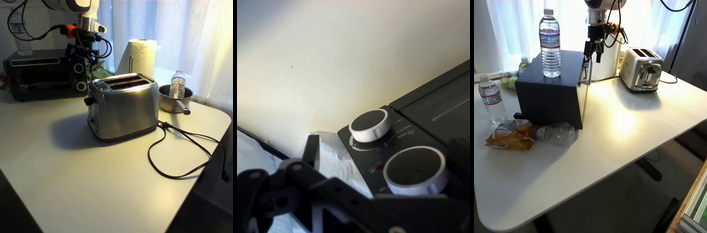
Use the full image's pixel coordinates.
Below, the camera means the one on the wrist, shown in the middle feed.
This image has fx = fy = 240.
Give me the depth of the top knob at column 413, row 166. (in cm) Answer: Approximately 16.2 cm.
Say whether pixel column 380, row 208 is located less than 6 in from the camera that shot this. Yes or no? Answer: Yes
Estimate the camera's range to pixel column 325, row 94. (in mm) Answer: That's 290 mm.
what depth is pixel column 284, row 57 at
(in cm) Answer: Depth: 27.0 cm.
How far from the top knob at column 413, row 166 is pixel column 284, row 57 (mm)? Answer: They're about 191 mm apart.
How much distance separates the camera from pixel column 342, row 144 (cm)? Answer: That's 29.4 cm.
